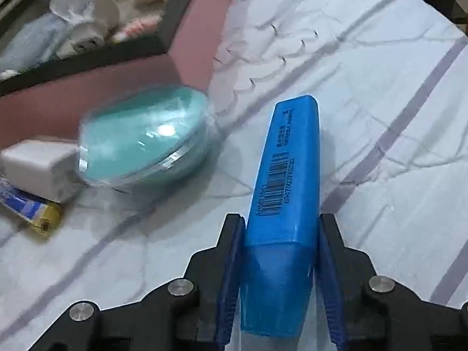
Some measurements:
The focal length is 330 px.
What's the blue tube's width in inches? Just the number.
Answer:
0.9
Which one is less deep in the scene, the white charger or the blue tube?
Answer:
blue tube
Measure the straight-line distance from the white charger at pixel (x=43, y=167) to the blue tube at pixel (x=282, y=230). Give it in inches. Just the number.
Answer:
5.0
